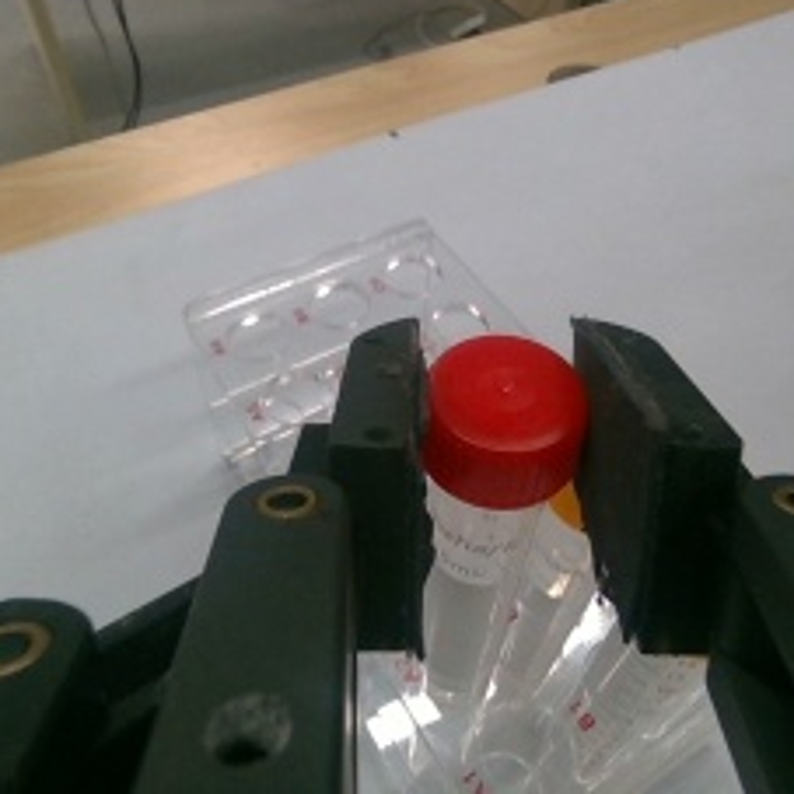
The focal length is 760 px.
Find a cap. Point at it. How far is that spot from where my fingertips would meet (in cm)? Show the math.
Where the fingertips would meet: at (488, 417), depth ≈ 11.2 cm
Cap: at (508, 410), depth ≈ 9.3 cm
Ahead = object depth − fingertip depth = 9.3 − 11.2 = -1.9 cm
Right of the fingertips ≈ 0.1 cm
Down from the fingertips ≈ -0.2 cm
Distance = √(ahead² + right² + down²) = √((-1.9)² + 0.1² + (-0.2)²) = 1.9 cm
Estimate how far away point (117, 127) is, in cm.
157.7
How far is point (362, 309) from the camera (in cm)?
21.1
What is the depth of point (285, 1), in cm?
202.7
